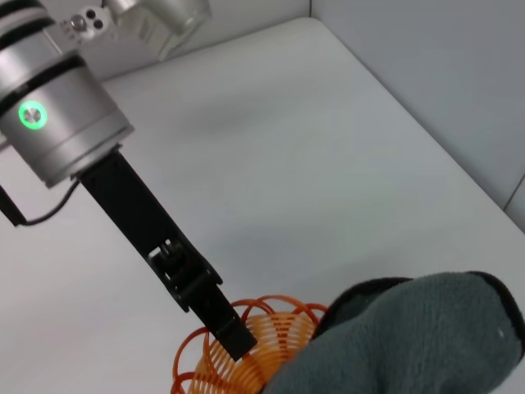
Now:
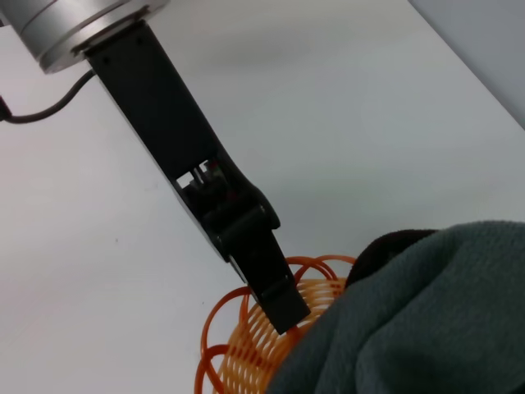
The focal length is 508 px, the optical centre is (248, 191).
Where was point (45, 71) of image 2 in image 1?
[49, 189]
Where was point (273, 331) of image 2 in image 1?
[230, 359]
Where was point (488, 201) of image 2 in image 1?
[422, 232]
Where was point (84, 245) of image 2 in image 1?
[85, 295]
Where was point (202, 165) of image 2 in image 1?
[167, 241]
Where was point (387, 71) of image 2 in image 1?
[337, 122]
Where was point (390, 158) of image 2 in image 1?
[339, 199]
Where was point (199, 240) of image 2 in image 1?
hidden
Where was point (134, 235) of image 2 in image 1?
[126, 283]
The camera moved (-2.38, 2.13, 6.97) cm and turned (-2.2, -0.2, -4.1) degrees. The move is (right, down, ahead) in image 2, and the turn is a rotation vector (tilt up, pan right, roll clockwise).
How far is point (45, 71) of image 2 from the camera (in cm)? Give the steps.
Same point in image 1: (49, 189)
Lens distortion: small
Without the rotation = (49, 189) rotated by (2.2, 0.2, 4.1) degrees = (52, 155)
Parallax in y = 155 - 71 = 84 px
Pixels from centre = 155 - 191 = -36 px
Depth = (focal length × move down - pixels from centre × move ahead) / parallax = (508 × 2.13 - (-36) × 6.97) / 84 = (1082.04 - (-250.92)) / 84 = 1332.96 / 84 = 15.9 cm
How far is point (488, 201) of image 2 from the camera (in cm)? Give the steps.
Same point in image 1: (422, 232)
Lens distortion: small
Without the rotation = (422, 232) rotated by (2.2, 0.2, 4.1) degrees = (421, 225)
Parallax in x = 421 - 488 = -67 px
Pixels from centre = 421 - 248 = 173 px
Depth = (focal length × move right - pixels from centre × move ahead) / parallax = (508 × (-2.38) - 173 × 6.97) / (-67) = (-1209.04 - 1205.81) / (-67) = -2414.85 / (-67) = 36.0 cm
